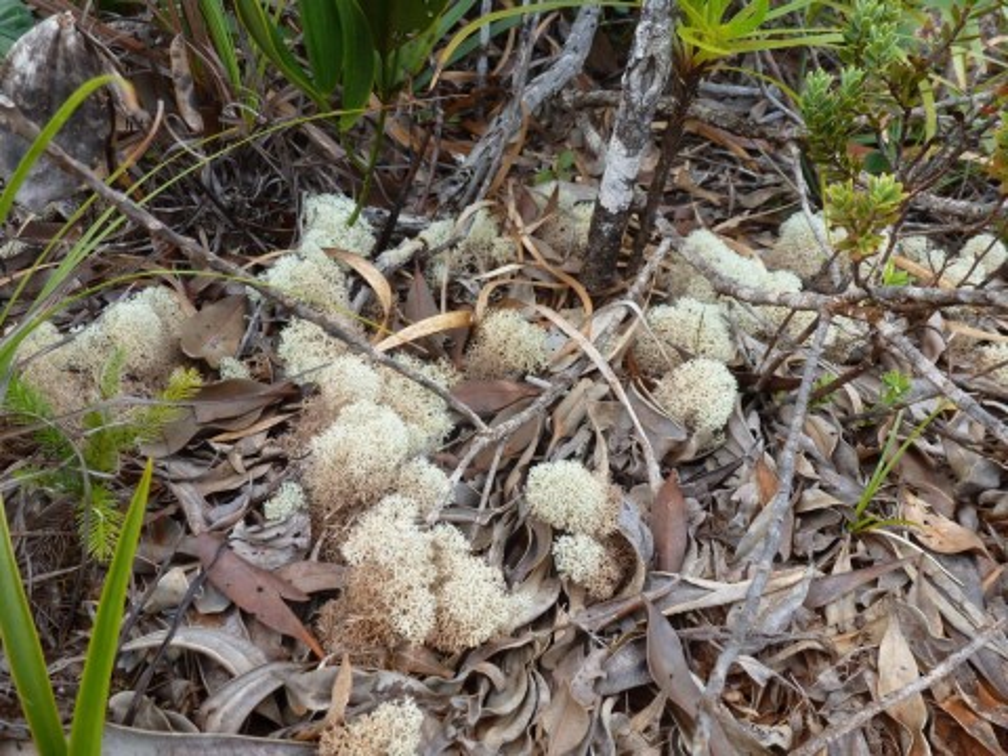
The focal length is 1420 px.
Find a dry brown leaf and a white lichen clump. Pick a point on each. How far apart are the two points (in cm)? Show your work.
Dry brown leaf: pixel (255, 589), depth ≈ 88.6 cm
White lichen clump: pixel (416, 586), depth ≈ 86.8 cm
Offset across the image ≈ 10.2 cm
Depth offset = 88.6 - 86.8 = 1.8 cm
Straight-line distance = √(offset across the image² + depth offset²) = √(10.2² + 1.8²) = 10.4 cm
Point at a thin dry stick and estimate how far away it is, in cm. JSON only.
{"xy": [563, 376], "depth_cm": 101.8}
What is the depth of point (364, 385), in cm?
98.1
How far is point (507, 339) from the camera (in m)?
1.04
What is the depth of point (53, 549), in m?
0.89
